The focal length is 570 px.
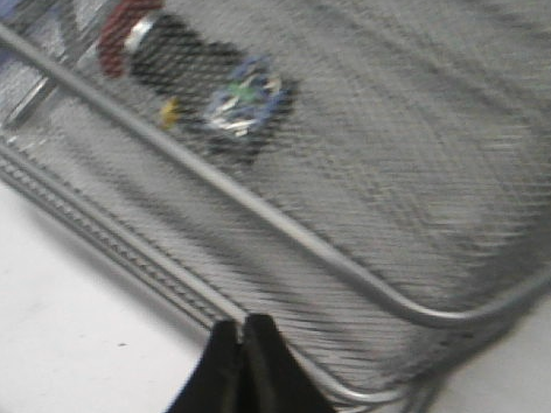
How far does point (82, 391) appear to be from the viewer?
0.283 metres

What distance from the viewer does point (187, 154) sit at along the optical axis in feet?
0.521

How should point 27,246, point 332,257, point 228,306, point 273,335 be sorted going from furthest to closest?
point 27,246, point 228,306, point 332,257, point 273,335

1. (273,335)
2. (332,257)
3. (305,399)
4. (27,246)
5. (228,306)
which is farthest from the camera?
(27,246)

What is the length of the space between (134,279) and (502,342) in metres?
0.193

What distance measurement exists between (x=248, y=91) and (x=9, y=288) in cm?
18.5

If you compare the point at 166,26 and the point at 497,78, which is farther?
the point at 497,78

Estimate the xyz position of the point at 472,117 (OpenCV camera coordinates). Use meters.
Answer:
(0.107, -0.049, 0.324)

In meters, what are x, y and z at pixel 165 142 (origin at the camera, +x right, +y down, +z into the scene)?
(-0.031, -0.018, 0.161)

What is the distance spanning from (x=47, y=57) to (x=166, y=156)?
5.1 centimetres

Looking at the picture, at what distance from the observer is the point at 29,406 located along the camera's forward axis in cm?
27.9

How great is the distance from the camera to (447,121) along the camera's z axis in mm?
326

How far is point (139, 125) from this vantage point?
0.163 metres

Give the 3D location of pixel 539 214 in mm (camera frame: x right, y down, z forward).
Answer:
(86, 2, 196)

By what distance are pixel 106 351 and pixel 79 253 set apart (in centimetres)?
5.7

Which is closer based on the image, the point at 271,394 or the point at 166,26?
the point at 271,394

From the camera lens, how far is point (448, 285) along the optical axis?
147 millimetres

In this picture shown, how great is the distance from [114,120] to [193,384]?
0.335ft

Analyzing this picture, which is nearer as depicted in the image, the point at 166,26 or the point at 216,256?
the point at 166,26

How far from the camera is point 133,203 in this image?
31.6 centimetres

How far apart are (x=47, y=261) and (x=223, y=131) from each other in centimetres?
15.9

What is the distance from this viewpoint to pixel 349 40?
34.8cm

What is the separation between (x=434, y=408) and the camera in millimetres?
288
